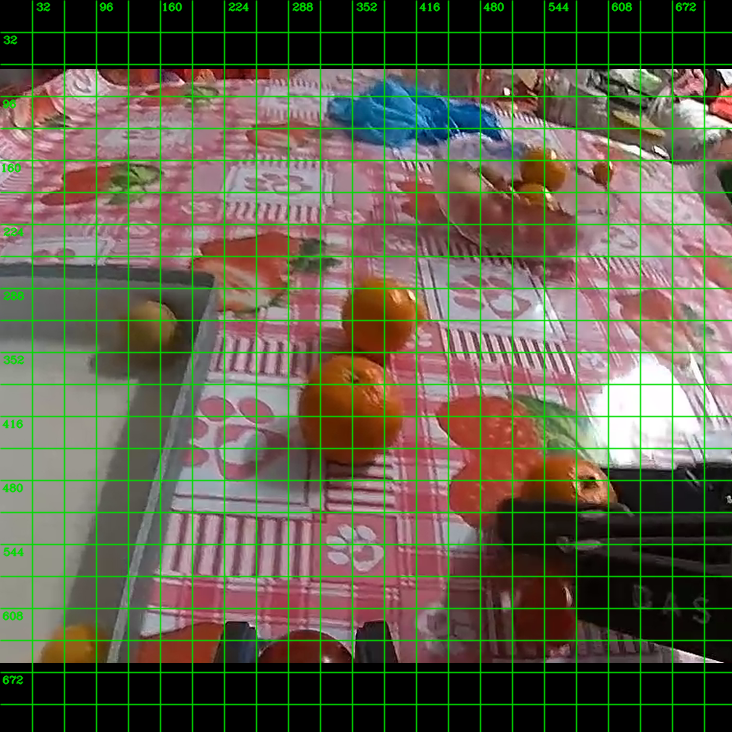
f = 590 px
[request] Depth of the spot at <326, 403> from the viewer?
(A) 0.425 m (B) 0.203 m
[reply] B
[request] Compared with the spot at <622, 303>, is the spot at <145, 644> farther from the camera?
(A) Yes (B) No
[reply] B
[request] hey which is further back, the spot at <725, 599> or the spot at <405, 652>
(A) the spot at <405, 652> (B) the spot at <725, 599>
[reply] A
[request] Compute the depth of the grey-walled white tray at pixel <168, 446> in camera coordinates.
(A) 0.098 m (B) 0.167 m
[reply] B
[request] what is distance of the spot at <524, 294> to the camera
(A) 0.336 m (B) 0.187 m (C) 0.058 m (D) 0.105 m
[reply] A
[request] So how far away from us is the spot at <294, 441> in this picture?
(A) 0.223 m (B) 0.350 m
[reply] A
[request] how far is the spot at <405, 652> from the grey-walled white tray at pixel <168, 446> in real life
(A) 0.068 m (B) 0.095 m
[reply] B
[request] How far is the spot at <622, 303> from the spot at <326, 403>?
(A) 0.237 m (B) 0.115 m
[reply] A
